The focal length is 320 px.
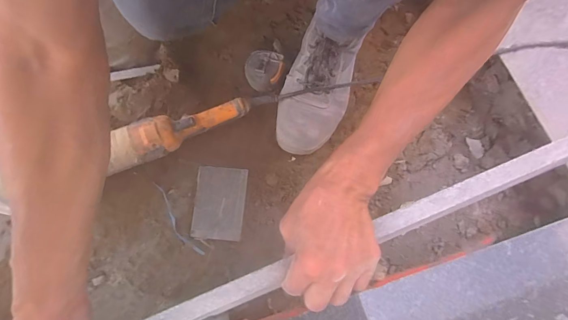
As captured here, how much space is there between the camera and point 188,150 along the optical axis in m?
0.57

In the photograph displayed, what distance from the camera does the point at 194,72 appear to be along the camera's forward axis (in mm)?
596

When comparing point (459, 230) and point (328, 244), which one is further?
point (459, 230)

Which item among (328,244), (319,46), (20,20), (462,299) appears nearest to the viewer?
(20,20)

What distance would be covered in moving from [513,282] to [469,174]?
0.701ft

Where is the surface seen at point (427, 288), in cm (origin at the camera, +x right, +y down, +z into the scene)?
(18.1, 16.2, 40.2)

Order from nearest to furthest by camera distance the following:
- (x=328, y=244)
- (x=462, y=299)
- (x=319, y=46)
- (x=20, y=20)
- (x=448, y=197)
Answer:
(x=20, y=20) < (x=328, y=244) < (x=448, y=197) < (x=462, y=299) < (x=319, y=46)

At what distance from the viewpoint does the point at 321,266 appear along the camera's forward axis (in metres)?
0.29

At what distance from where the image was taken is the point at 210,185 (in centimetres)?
54.4

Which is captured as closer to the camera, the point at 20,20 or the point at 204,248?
the point at 20,20

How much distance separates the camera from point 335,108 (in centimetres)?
55.3

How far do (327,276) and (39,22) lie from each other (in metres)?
0.30

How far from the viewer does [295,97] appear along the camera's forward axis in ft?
1.77

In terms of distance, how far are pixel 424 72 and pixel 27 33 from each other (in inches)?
12.70

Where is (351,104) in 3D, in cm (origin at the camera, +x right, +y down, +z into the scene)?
(13.0, -10.7, 61.0)

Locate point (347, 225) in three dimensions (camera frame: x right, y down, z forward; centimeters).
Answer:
(6.0, 6.2, 30.0)

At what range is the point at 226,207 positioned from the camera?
0.54 m

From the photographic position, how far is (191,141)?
1.870ft

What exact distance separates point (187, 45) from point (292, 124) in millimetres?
255

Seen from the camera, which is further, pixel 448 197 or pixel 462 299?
pixel 462 299

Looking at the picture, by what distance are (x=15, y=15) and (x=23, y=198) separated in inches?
6.05

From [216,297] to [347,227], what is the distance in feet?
0.54

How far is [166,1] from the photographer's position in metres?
0.40
